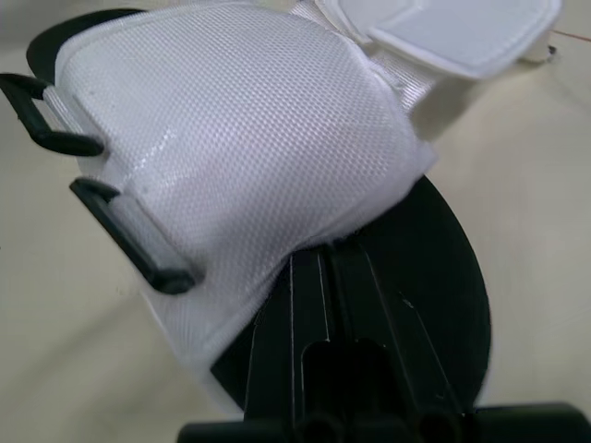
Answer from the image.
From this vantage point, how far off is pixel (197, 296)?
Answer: about 8.1 cm
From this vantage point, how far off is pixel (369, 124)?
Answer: about 8.5 cm
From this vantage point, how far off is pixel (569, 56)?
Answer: about 20.4 cm
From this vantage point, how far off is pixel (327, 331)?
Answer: about 6.2 cm
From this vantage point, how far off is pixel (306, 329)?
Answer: about 6.2 cm
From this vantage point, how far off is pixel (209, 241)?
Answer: about 7.9 cm
